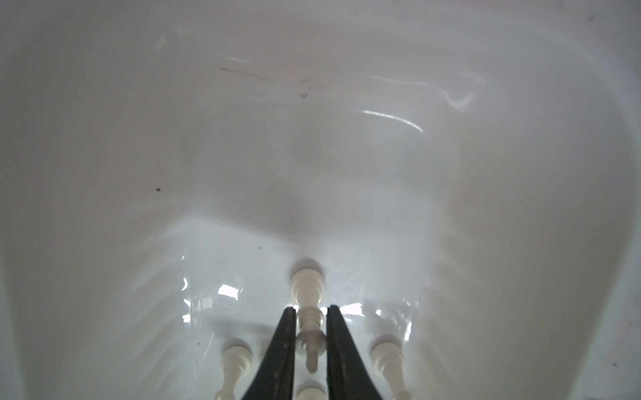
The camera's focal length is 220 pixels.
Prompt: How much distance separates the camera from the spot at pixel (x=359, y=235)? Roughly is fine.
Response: About 120 mm.

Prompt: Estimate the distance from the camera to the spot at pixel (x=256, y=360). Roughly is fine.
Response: About 136 mm.

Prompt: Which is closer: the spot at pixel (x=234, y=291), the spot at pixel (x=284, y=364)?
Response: The spot at pixel (x=284, y=364).

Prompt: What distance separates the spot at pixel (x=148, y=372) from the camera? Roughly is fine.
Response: About 112 mm.

